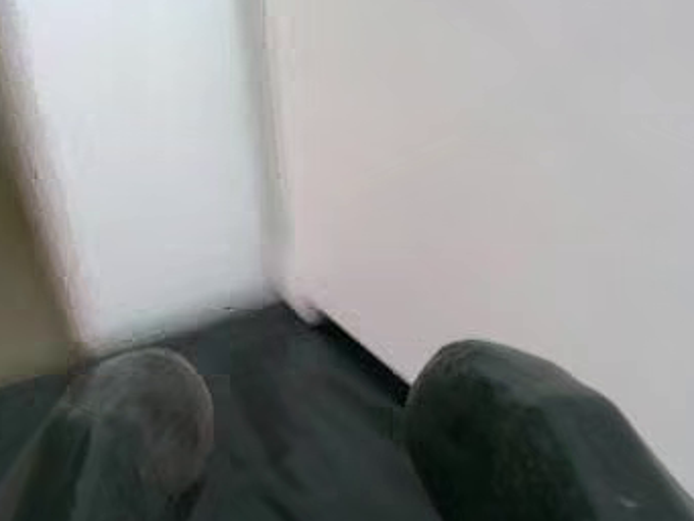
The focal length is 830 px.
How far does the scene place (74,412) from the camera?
75 mm

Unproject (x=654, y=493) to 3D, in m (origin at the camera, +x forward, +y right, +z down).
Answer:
(0.066, 0.023, 0.018)

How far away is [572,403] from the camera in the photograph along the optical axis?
0.07 m

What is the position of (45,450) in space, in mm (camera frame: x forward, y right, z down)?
(70, -26, 17)

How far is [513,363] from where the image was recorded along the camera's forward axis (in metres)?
0.09

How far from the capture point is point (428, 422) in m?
0.09

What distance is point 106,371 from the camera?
0.270 ft

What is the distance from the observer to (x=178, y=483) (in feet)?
0.26

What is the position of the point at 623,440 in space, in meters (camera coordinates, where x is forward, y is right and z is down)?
(0.072, 0.023, 0.015)

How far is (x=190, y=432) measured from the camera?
86 millimetres

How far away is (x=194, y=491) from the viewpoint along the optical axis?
0.297ft

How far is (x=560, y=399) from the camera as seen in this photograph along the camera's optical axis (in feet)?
0.25
